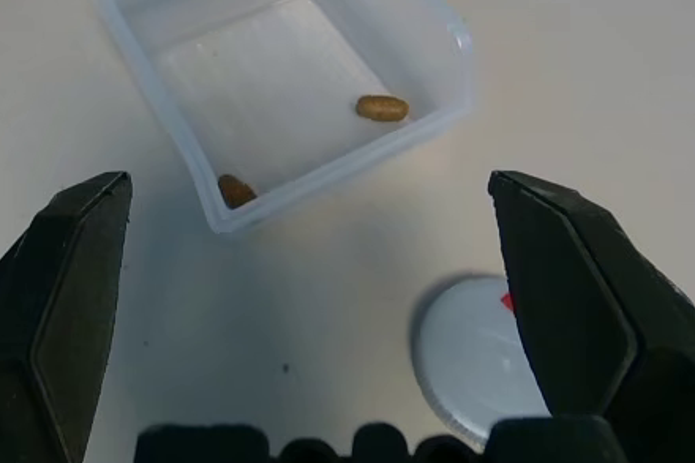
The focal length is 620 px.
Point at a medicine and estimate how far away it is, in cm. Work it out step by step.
Pixel: (373, 106)
Endpoints: (356, 108), (408, 108)
Size in the image = 408 - 356 = 52 px
Actual size ≈ 2.1 cm
Distance from the camera = focal length · actual size / size in the image = 620 · 2.1 / 52 = 25.0 cm
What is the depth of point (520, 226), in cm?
11.1
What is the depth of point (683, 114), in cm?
25.3
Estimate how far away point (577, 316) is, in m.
0.090
